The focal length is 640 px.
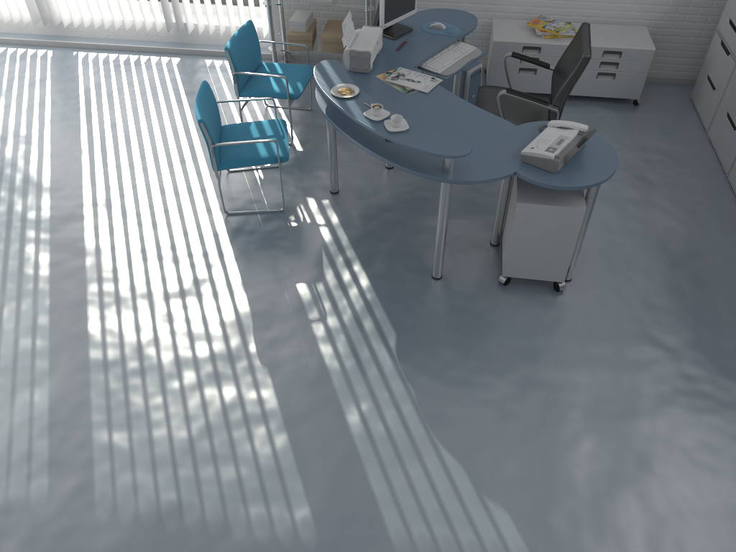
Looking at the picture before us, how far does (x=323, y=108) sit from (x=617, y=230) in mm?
2013

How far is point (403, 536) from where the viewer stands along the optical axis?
2669 mm

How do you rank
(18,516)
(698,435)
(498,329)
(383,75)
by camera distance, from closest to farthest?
(18,516) → (698,435) → (498,329) → (383,75)

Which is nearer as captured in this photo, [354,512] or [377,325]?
[354,512]

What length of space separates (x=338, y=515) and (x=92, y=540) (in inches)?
40.5

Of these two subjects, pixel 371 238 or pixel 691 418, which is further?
pixel 371 238

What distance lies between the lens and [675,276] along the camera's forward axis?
3781 millimetres

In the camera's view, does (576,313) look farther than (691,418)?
Yes

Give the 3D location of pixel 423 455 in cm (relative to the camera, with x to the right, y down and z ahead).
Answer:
(26, 83, 294)

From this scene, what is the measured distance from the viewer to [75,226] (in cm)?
412

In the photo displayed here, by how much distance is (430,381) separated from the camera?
324 centimetres

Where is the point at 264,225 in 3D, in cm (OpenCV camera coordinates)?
(-67, -33, 413)

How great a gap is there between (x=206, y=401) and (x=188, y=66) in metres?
3.68

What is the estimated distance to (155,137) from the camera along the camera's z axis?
4.88 m

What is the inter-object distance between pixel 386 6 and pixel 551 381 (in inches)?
103

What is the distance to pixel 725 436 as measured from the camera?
3006 millimetres

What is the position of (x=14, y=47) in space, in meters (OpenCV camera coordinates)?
(-3.33, -2.15, 6.00)

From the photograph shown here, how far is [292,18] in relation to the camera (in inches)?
205

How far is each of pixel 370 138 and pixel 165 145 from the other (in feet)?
6.72

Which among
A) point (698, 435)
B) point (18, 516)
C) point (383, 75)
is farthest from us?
point (383, 75)

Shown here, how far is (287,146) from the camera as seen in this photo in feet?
13.4

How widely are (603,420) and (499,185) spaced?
75.3 inches

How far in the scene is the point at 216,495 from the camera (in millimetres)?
2800
